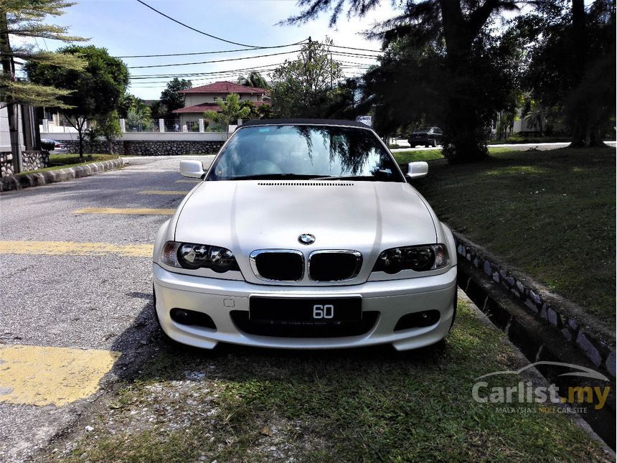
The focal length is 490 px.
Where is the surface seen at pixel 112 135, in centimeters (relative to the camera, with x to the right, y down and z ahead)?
(-1000, -492, 2497)

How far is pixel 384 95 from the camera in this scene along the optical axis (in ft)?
32.9

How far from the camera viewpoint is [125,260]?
4.94 m

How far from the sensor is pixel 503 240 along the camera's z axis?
188 inches

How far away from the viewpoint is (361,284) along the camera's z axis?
101 inches

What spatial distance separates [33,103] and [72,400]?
12481 mm

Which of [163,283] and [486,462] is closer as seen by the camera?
[486,462]

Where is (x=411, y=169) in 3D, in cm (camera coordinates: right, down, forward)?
(87, -53, 413)

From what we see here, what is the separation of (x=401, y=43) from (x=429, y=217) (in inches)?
335

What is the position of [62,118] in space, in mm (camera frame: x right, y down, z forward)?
(-20637, -9432, 40875)

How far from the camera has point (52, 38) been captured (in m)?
12.4

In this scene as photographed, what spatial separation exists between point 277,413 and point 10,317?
2.25 m

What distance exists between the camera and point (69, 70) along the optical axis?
60.4 ft

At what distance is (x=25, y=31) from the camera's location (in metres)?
12.0

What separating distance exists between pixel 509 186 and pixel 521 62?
3693 mm

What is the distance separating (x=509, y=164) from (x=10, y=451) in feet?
32.5

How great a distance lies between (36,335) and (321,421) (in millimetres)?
2016

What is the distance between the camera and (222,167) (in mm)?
3775

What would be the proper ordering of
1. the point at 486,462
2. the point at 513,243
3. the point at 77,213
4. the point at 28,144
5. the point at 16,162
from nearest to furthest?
the point at 486,462, the point at 513,243, the point at 77,213, the point at 16,162, the point at 28,144

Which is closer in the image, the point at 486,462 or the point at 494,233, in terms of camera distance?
the point at 486,462

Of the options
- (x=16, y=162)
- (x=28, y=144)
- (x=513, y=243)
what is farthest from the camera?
(x=28, y=144)

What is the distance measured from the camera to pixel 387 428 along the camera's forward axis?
217cm
